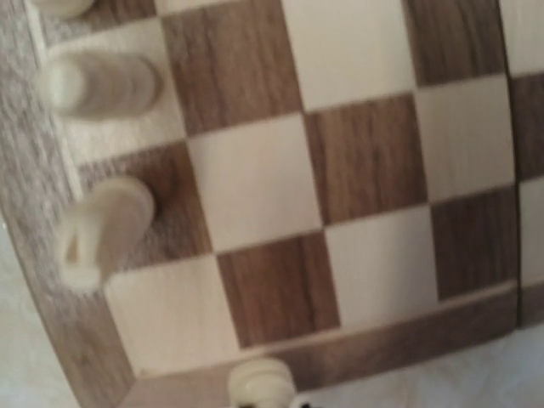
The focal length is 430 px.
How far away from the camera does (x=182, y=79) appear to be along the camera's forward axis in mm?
103

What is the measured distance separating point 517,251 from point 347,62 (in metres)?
0.08

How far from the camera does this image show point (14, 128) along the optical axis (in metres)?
0.10

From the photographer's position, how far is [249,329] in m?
0.12

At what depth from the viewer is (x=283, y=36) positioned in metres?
0.10

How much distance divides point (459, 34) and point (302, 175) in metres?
0.06

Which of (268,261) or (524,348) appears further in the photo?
(524,348)

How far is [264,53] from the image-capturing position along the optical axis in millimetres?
102

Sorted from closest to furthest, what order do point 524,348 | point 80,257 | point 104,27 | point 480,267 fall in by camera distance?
point 80,257
point 104,27
point 480,267
point 524,348

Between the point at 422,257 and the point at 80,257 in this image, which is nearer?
the point at 80,257

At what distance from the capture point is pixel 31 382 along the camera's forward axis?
0.485 feet

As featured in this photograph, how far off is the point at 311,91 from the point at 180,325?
0.07m

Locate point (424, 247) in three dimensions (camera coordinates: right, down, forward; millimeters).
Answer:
(44, 12, 118)

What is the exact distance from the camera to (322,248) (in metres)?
0.12

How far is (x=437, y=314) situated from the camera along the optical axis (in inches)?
4.85

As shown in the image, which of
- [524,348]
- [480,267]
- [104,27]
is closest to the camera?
[104,27]

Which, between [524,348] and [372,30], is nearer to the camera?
[372,30]

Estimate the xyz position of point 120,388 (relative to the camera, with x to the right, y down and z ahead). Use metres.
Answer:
(-0.045, 0.056, 0.122)

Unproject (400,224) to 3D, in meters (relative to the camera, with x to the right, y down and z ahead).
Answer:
(0.036, 0.006, 0.115)

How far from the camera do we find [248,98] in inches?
4.13

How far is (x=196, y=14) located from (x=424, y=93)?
0.06 metres

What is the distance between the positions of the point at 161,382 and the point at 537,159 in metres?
0.13
